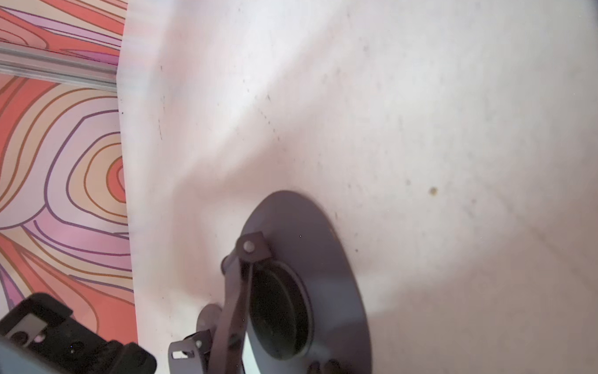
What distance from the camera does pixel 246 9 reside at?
14.8 centimetres

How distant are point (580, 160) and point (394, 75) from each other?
45mm

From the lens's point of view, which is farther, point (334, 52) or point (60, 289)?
point (60, 289)

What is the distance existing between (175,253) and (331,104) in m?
0.234

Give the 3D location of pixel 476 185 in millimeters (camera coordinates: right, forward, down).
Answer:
(38, 60, 0)

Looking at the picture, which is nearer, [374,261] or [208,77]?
[374,261]

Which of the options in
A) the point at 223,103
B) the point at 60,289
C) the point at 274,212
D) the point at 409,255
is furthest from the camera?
the point at 60,289

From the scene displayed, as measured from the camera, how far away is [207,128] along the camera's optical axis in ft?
0.644

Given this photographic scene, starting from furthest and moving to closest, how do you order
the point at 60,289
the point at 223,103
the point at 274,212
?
1. the point at 60,289
2. the point at 223,103
3. the point at 274,212

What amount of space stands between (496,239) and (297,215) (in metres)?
0.071

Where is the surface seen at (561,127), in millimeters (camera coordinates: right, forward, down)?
(46, 48, -10)

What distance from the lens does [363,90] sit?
8.7 centimetres

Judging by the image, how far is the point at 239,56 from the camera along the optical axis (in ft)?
0.509

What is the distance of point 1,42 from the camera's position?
55.5 cm

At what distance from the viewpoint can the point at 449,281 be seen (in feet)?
0.214

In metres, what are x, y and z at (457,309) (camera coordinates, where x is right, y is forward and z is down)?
(0.037, 0.064, 0.027)

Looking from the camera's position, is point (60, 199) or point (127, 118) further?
point (60, 199)

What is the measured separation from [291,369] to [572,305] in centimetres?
10.3

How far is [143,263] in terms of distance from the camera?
430mm

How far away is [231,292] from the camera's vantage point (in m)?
0.116

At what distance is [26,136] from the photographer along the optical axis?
565mm

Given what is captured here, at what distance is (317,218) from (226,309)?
47mm
